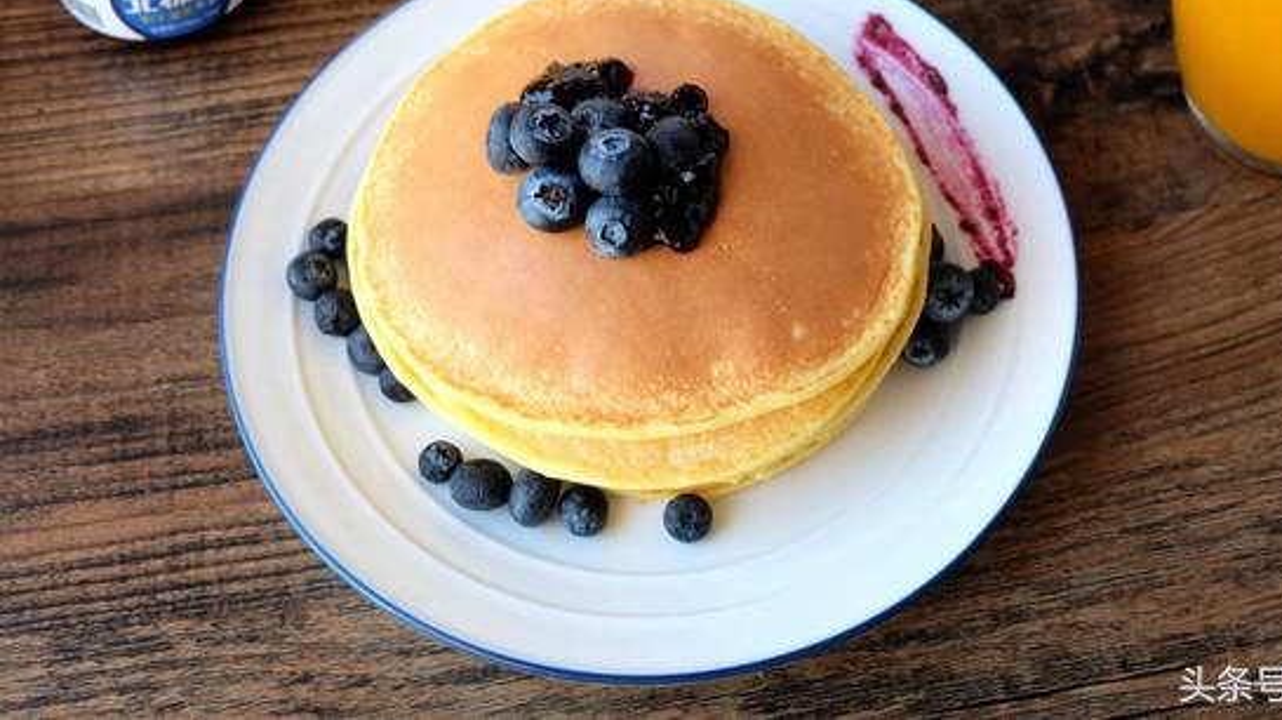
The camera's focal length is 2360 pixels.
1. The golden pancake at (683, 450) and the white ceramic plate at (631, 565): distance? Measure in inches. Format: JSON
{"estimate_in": 1.3}
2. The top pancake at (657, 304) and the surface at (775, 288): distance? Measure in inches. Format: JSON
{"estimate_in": 1.2}
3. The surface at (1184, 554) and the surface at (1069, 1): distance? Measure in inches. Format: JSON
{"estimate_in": 7.2}
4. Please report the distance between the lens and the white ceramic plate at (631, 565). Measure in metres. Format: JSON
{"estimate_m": 0.600}
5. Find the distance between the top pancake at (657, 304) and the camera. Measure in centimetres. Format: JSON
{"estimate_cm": 58.3}
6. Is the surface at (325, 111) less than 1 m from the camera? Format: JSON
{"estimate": true}
